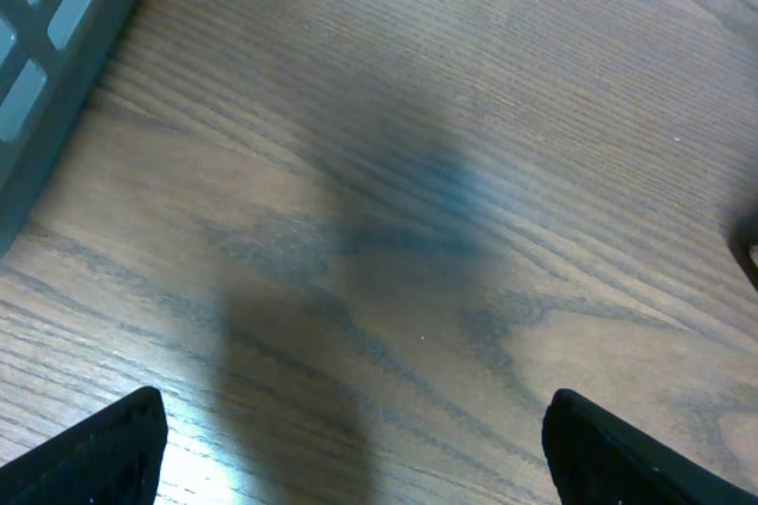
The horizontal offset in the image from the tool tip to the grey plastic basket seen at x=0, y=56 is 10.2 centimetres left.
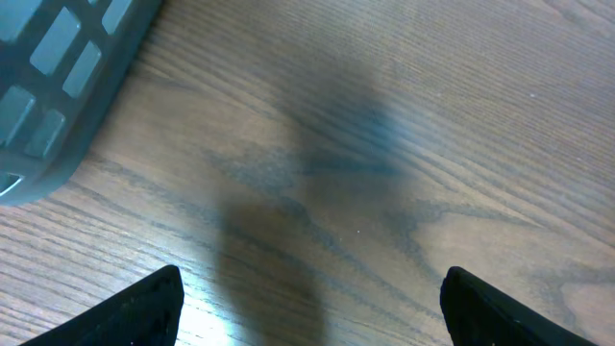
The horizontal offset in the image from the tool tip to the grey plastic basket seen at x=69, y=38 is 10.2 centimetres left.
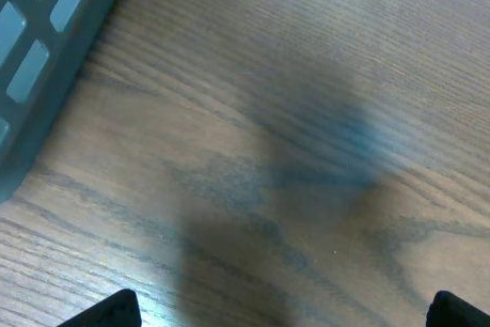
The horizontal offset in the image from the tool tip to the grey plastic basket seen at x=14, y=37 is 10.1 centimetres left.
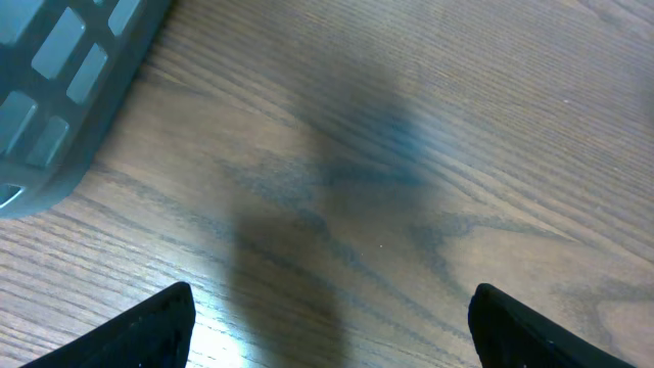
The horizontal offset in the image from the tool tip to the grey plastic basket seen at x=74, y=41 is 10.2 centimetres left.
